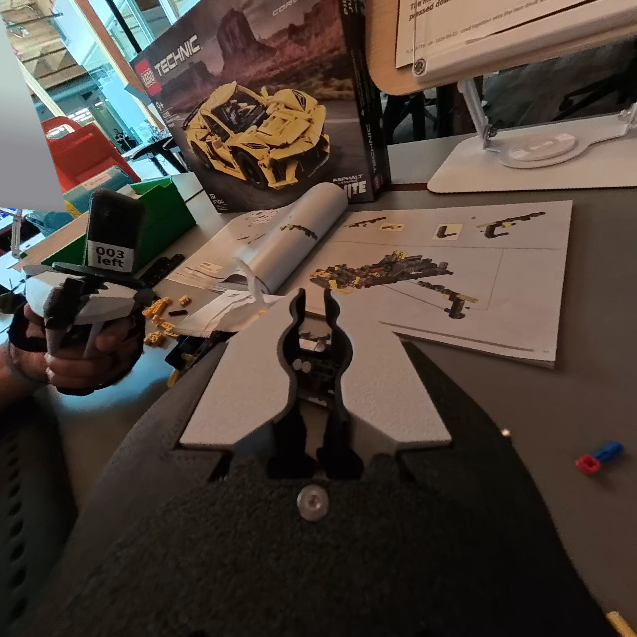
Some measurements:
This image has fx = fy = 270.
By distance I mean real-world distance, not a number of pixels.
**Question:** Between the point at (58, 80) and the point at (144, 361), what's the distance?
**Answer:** 704.1cm

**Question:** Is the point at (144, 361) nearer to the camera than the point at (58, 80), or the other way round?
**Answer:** the point at (144, 361)

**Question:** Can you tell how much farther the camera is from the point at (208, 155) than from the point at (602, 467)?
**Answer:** 35.5cm

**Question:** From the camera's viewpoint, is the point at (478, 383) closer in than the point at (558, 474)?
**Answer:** no

